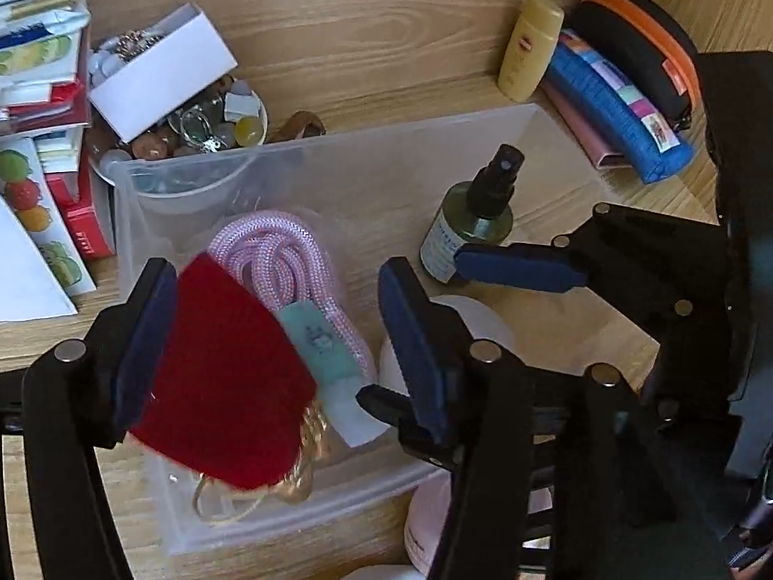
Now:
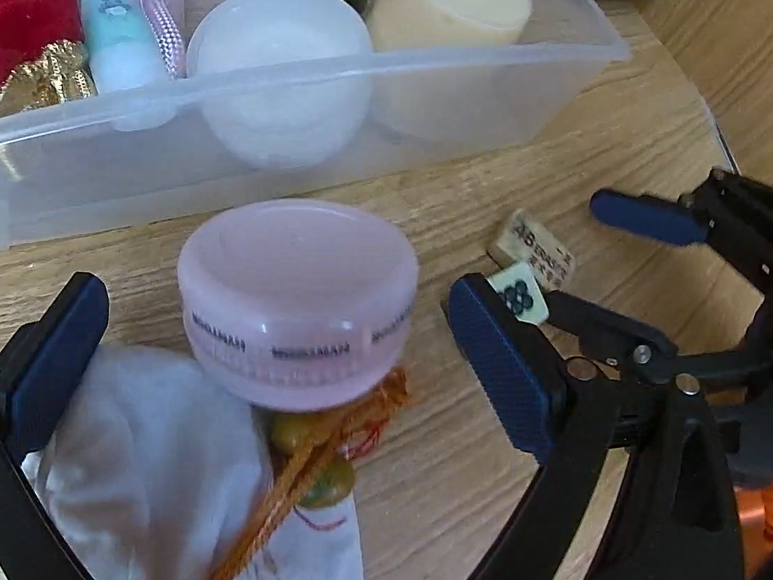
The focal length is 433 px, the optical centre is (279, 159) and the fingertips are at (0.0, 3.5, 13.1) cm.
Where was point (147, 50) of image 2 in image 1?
[359, 380]
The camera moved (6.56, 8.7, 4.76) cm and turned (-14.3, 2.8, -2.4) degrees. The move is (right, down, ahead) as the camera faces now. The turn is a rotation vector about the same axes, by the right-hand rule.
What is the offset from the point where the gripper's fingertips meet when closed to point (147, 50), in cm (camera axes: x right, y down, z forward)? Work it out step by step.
Same point in image 1: (359, 380)
Lens distortion: too large to triangulate
Depth ≈ 13.4 cm
Right of the camera ≈ -4.3 cm
Down from the camera ≈ -3.5 cm
Offset = (right, down, depth) − fingertips = (-4.3, -3.5, 13.4) − (0.0, 3.5, 13.1) = (-4.3, -7.0, 0.3) cm
Between the fingers? no
